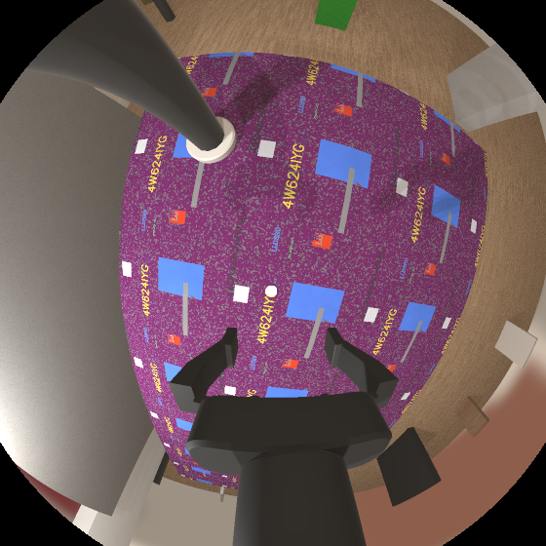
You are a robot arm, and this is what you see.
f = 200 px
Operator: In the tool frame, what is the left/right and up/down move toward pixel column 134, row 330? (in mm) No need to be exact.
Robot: 347 mm left and 134 mm down to line up with pixel column 134, row 330.
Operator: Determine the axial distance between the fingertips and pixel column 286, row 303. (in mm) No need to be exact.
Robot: 198 mm along the approach axis.
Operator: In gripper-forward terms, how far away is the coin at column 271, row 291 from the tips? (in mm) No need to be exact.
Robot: Around 196 mm to go.
